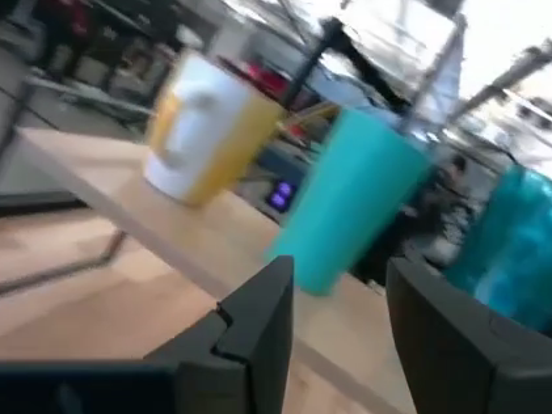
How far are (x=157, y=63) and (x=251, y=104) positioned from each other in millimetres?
3646

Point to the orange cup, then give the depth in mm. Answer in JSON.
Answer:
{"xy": [202, 126], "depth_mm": 306}

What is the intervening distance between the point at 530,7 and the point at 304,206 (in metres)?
3.93

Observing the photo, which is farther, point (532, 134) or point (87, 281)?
point (532, 134)

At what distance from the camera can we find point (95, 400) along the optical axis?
0.04 meters

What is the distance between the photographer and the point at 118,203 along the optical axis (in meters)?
0.27

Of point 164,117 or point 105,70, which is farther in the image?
point 105,70

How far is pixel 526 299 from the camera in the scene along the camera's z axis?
0.31 metres

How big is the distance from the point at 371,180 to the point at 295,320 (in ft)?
0.35

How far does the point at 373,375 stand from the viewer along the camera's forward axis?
260 millimetres

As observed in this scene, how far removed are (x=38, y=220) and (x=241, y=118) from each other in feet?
0.77

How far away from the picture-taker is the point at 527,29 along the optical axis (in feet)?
11.21

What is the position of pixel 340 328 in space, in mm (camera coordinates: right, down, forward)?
(45, 85, 295)

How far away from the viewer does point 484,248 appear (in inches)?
13.17

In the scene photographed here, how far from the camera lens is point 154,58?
3604 millimetres

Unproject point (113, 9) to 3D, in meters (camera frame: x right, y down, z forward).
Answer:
(-1.269, -1.548, 3.371)

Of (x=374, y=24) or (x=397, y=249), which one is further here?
(x=374, y=24)

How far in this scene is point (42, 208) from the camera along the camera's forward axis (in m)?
0.43
